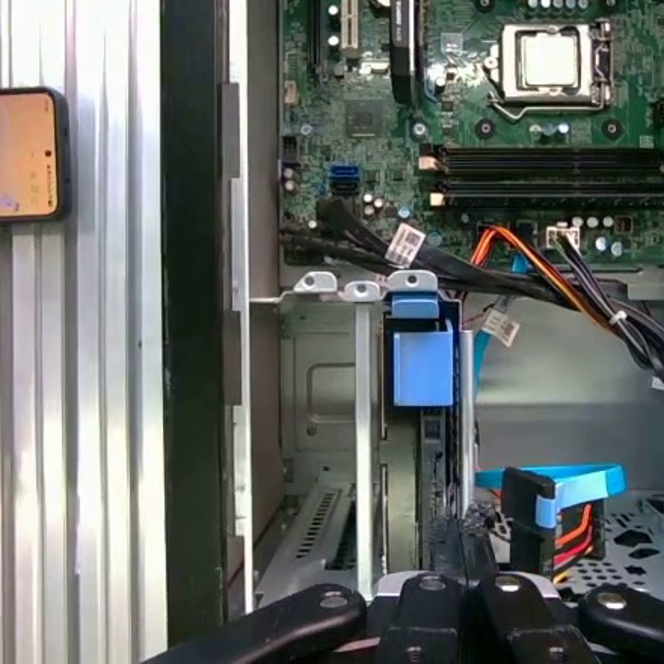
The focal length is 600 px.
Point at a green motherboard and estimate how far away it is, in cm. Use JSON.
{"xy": [464, 154], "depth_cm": 34.4}
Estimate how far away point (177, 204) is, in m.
0.192
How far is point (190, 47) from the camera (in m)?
0.192
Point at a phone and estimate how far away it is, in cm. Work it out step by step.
Position in the image: (5, 136)
Edges: (5, 89), (5, 221)
Apparent size = 221 - 89 = 132 px
Actual size ≈ 7.8 cm
Depth = focal length * actual size / apparent size = 600 * 7.8 / 132 = 35.5 cm
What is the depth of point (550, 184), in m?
0.344
